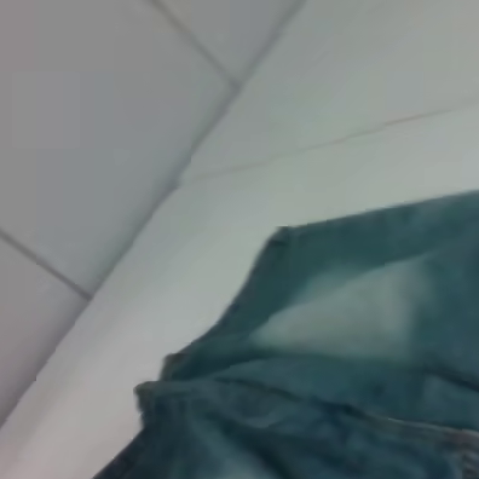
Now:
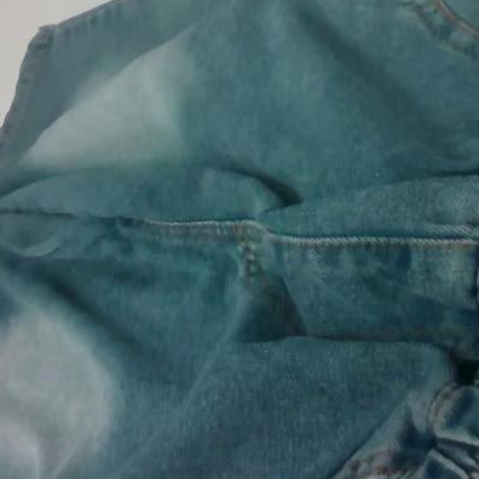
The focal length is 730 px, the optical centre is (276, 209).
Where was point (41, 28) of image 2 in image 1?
[280, 228]
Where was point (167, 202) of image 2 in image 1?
[392, 400]
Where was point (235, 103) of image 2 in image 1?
[468, 323]
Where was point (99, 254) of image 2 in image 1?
[316, 436]
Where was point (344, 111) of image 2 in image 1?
out of view
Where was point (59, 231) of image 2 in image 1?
[281, 407]
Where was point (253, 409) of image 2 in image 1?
out of view
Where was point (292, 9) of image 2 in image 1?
out of view
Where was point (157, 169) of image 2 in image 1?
[384, 369]
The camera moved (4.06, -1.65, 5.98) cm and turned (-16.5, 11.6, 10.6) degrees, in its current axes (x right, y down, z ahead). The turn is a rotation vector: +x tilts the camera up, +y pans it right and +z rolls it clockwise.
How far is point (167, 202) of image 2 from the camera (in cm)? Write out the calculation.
Same point in image 1: (392, 400)
Lens distortion: small
Without the rotation = (392, 400) rotated by (16.5, -11.6, -10.6) degrees = (254, 175)
Disparity in x = 254 - 167 = 87 px
Pixels from centre = 254 - 276 = -22 px
Depth = (focal length * move right - pixels from centre * move ahead) / disparity = (730 * 4.06 - (-22) * 5.98) / 87 = (2963.8 - (-131.56)) / 87 = 3095.36 / 87 = 35.6 cm
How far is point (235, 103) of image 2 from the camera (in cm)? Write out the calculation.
Same point in image 1: (468, 323)
Lens distortion: small
Without the rotation = (468, 323) rotated by (16.5, -11.6, -10.6) degrees = (314, 89)
Disparity in x = 314 - 235 = 79 px
Pixels from centre = 314 - 276 = 38 px
Depth = (focal length * move right - pixels from centre * move ahead) / disparity = (730 * 4.06 - 38 * 5.98) / 79 = (2963.8 - 227.24) / 79 = 2736.56 / 79 = 34.6 cm
